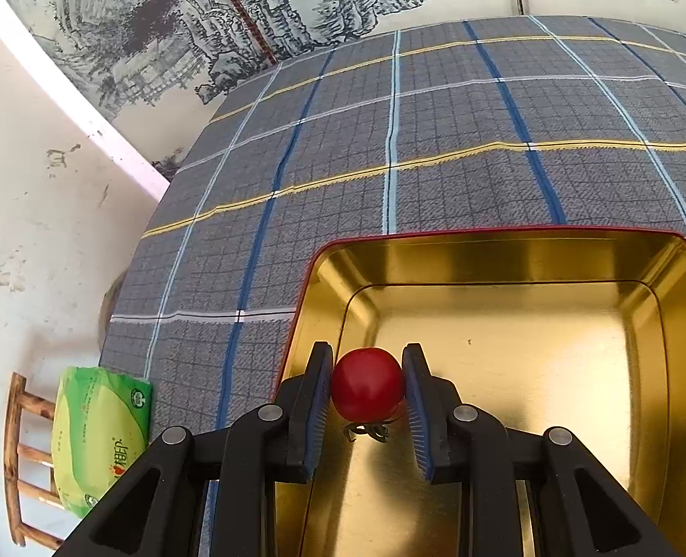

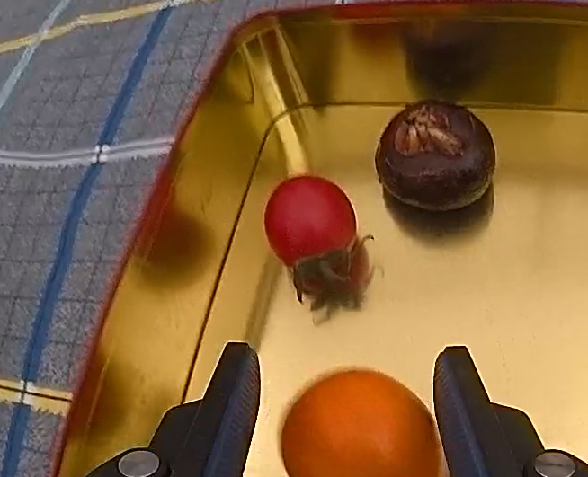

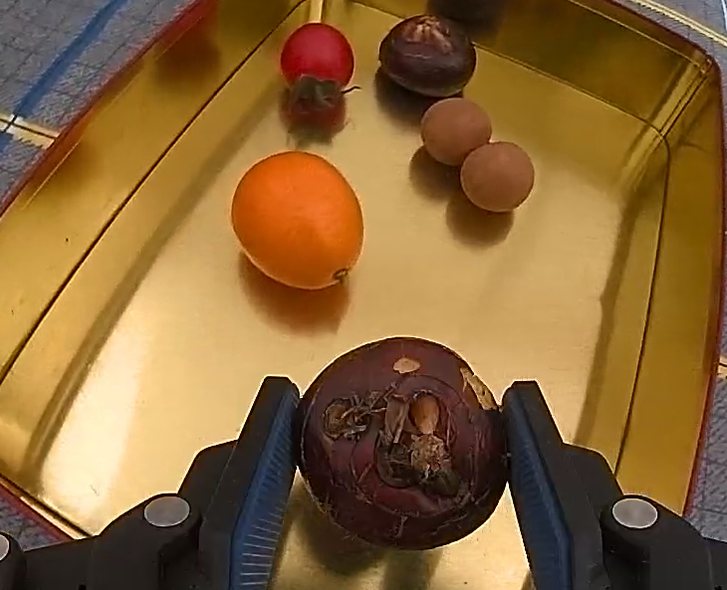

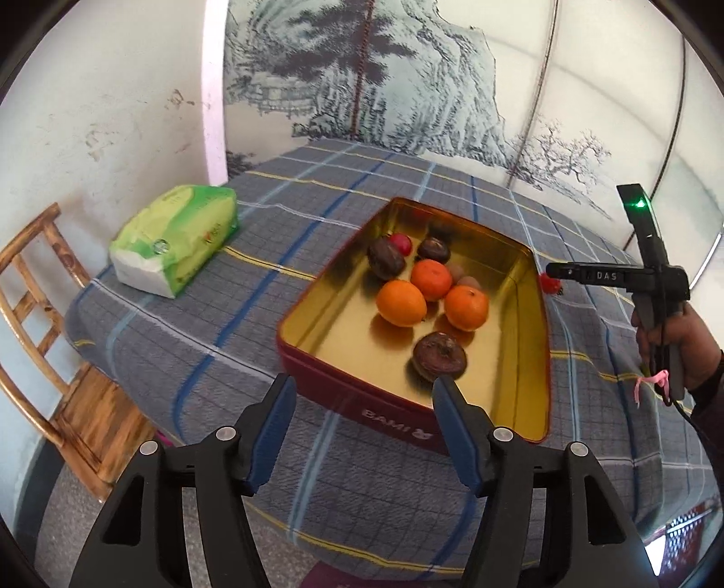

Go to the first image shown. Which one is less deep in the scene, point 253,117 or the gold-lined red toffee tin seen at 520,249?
The gold-lined red toffee tin seen at 520,249

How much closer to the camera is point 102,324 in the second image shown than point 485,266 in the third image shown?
7.6 cm

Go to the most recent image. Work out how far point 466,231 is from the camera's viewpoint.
Roughly 29.9 cm

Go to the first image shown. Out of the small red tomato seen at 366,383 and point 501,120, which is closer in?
The small red tomato seen at 366,383

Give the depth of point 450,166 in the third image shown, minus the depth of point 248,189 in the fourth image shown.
-17.0 cm

